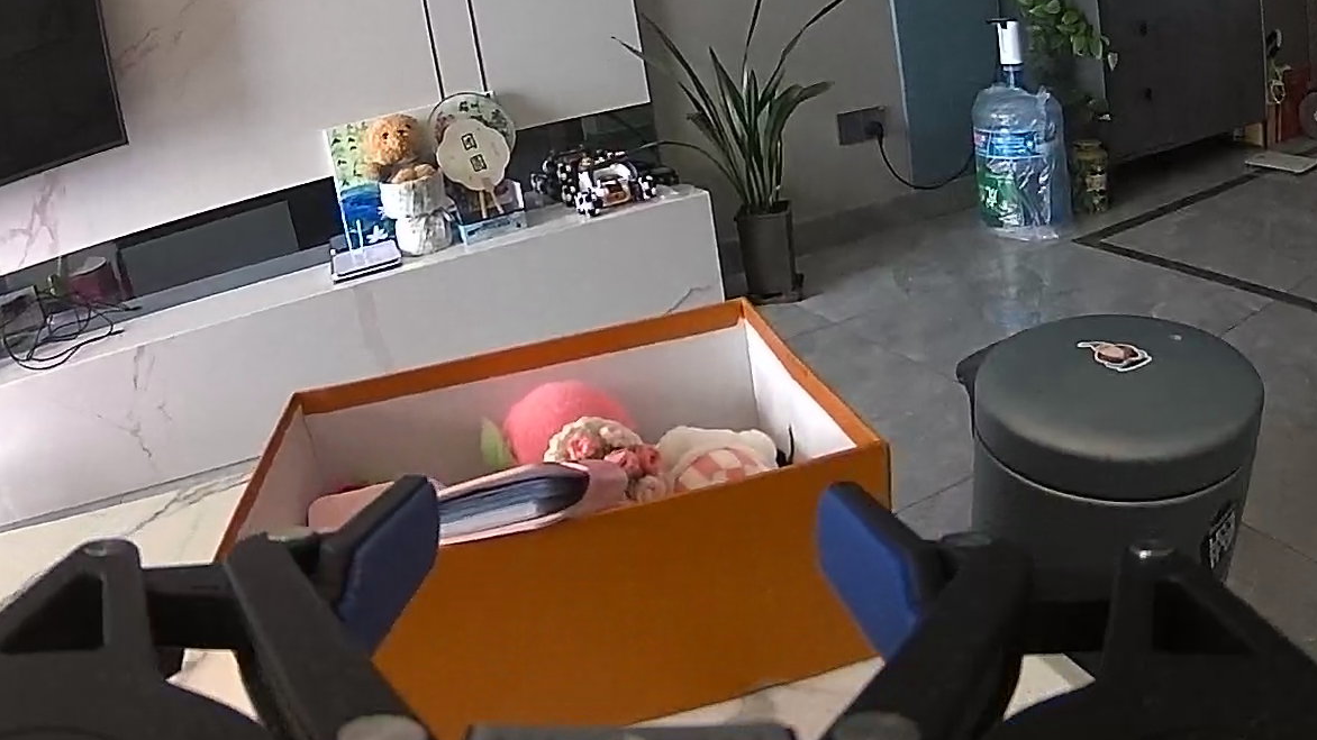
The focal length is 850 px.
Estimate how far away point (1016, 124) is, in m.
2.020
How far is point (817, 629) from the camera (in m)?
0.345
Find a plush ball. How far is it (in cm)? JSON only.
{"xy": [555, 398], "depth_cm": 47.9}
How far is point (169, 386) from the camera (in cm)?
149.3
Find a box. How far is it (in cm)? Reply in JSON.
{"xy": [692, 600], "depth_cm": 32.9}
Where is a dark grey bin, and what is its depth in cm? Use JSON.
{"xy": [1110, 428], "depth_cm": 50.4}
